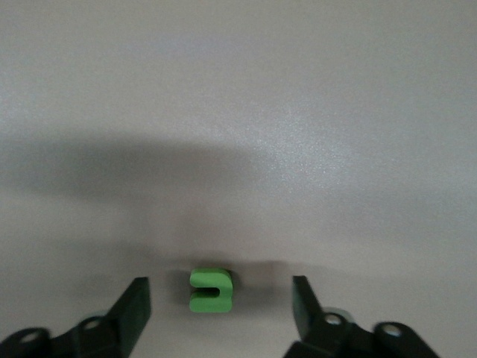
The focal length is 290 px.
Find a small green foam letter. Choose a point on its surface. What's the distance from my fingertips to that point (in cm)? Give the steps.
Where the fingertips would meet: at (220, 285), depth: about 16.4 cm
Small green foam letter: at (212, 297), depth: about 16.2 cm
Ahead = object depth - fingertip depth = 16.2 - 16.4 = -0.2 cm
Right of the fingertips: about -0.5 cm
Down from the fingertips: about 0.7 cm
Distance = sqrt(ahead^2 + right^2 + down^2) = sqrt((-0.2)^2 + (-0.5)^2 + 0.7^2) = 0.9 cm
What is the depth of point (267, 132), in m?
0.165
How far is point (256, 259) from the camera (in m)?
0.170
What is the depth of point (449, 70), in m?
0.172
